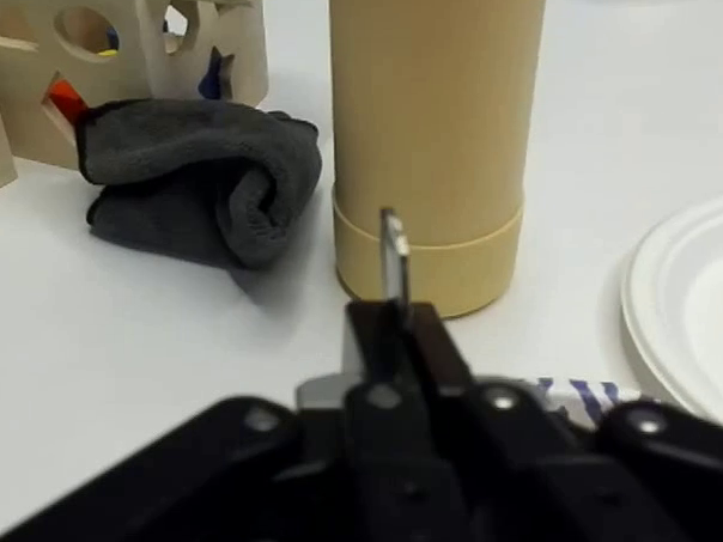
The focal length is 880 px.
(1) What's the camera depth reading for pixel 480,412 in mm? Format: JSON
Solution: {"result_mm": 128}
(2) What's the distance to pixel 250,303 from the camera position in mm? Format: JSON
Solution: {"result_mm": 460}
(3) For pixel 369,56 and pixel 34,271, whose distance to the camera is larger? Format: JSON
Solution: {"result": "pixel 34,271"}
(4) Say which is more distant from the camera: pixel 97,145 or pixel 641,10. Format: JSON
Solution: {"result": "pixel 641,10"}
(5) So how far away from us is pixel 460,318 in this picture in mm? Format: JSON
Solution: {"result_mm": 450}
